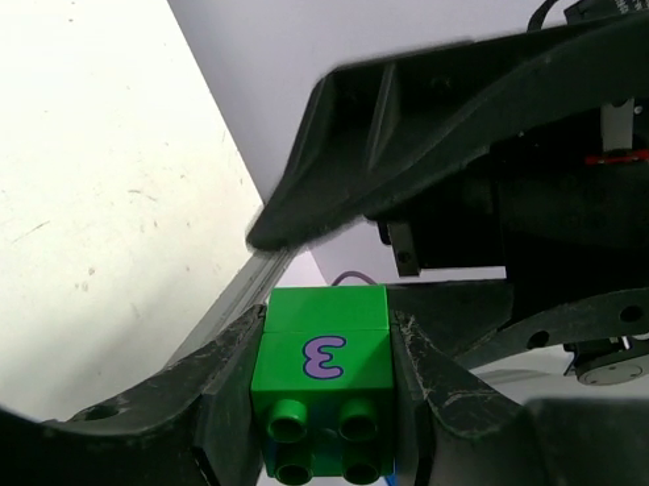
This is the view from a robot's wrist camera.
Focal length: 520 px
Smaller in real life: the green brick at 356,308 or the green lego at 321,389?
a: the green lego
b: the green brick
b
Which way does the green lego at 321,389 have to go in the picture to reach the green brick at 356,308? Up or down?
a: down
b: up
b
